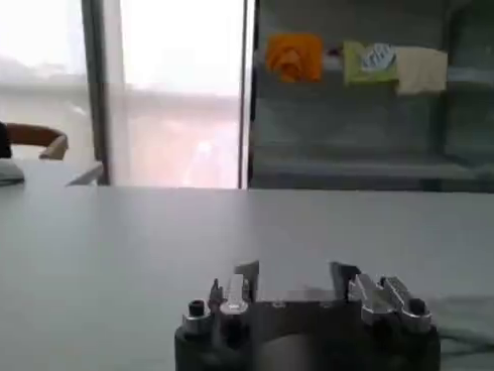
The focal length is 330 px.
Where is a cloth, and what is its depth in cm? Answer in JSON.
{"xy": [293, 51], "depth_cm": 106.3}
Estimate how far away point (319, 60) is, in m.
1.091
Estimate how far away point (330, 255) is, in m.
0.394
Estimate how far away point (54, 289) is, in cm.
29.8
